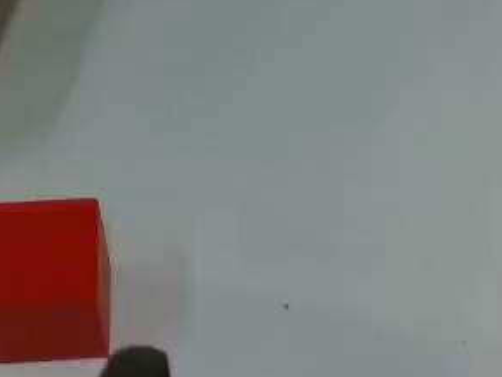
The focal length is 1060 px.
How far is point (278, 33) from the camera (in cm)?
55.6
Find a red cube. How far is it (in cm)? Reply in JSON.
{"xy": [39, 287], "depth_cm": 40.1}
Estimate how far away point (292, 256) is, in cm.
46.6
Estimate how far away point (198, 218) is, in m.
0.481
